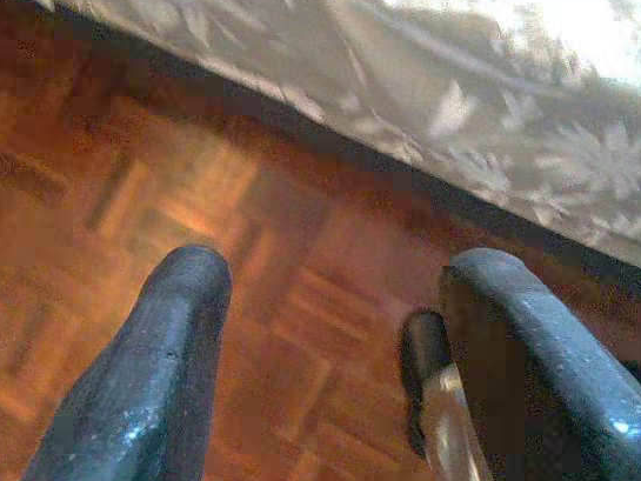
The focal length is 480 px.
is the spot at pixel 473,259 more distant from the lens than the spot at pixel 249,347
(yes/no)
No

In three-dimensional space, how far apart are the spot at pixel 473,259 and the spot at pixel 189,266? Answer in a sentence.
That's roughly 5.6 centimeters.

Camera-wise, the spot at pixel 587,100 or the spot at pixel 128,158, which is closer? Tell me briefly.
The spot at pixel 587,100, I think.

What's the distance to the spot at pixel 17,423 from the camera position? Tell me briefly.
Looks like 64.3 centimeters.

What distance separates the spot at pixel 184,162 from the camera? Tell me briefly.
Maybe 68.4 centimeters.

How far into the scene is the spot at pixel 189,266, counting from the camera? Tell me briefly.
Estimated at 8.8 centimeters.

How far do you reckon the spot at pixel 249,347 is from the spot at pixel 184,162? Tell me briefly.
roughly 28.4 centimeters

